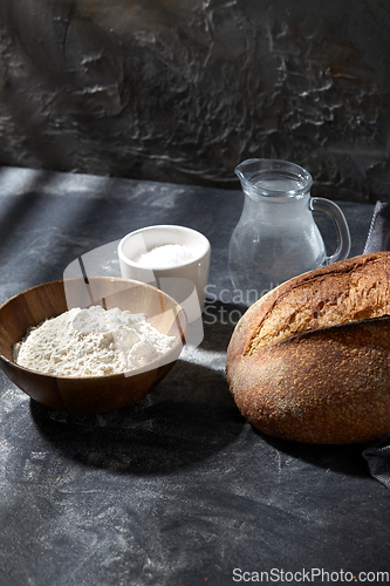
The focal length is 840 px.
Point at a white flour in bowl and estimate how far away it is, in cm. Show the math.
Position in the image: (91, 343)
Edges: (13, 349), (173, 336)
Apparent span = sqrt((173 - 13)**2 + (349 - 336)**2) = 161 px
Physical span ~ 14.6 cm
Distance = focal length * physical span / apparent span = 840 * 14.6 / 161 = 76.2 cm
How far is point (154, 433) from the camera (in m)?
0.761
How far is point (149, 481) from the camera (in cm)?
72.1
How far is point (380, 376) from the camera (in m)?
0.703
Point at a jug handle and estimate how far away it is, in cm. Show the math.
Position in the image: (339, 225)
Edges: (322, 197), (346, 257)
Apparent span = sqrt((346 - 322)**2 + (257 - 197)**2) = 65 px
Physical span ~ 6.5 cm
Distance = focal length * physical span / apparent span = 840 * 6.5 / 65 = 84.0 cm
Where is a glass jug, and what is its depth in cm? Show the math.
Position in the image: (279, 227)
Edges: (253, 301), (292, 163)
Apparent span = sqrt((292 - 253)**2 + (301 - 163)**2) = 143 px
Physical span ~ 14.6 cm
Distance = focal length * physical span / apparent span = 840 * 14.6 / 143 = 85.8 cm
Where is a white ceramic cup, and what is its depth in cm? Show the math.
Position in the image: (172, 276)
Edges: (127, 234), (204, 290)
Apparent span = sqrt((204 - 127)**2 + (290 - 234)**2) = 95 px
Physical span ~ 9.8 cm
Distance = focal length * physical span / apparent span = 840 * 9.8 / 95 = 86.7 cm
